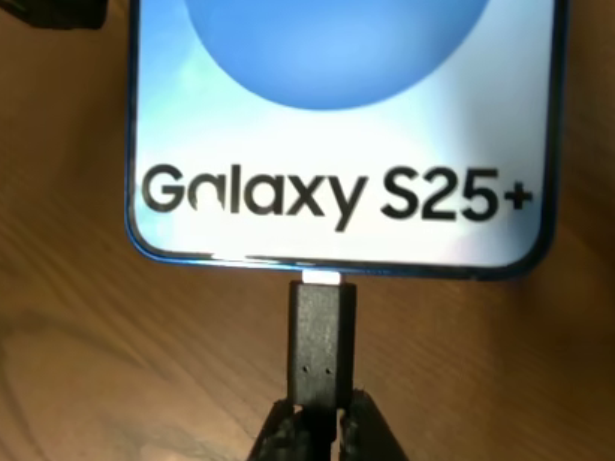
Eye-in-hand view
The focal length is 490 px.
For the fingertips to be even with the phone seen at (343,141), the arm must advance 5 mm.
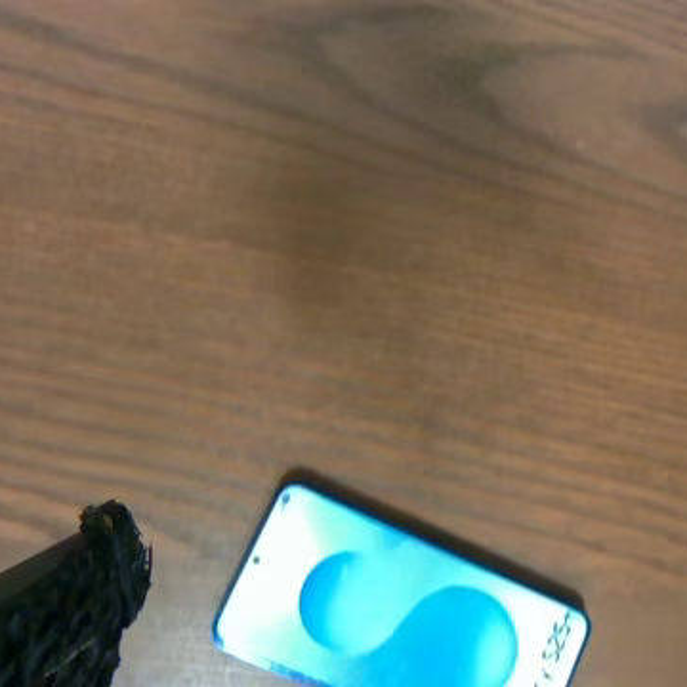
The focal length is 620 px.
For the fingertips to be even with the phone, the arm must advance 127 mm.
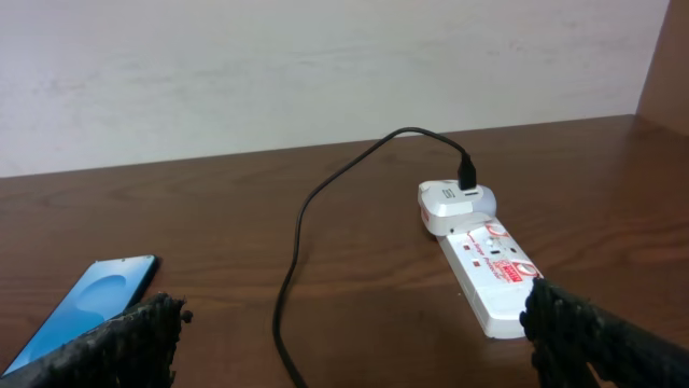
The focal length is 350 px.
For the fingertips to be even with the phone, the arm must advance 193 mm.
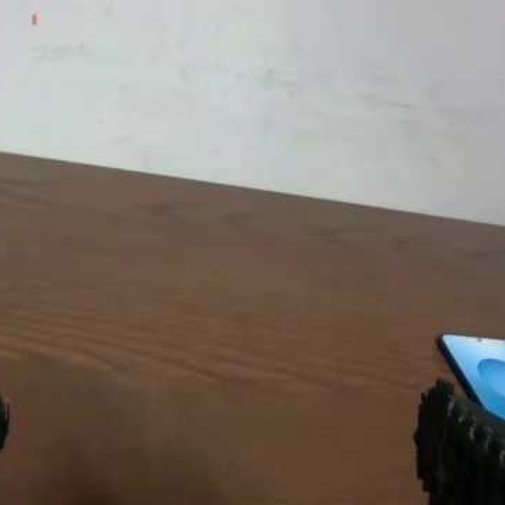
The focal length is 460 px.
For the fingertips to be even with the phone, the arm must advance 209 mm.
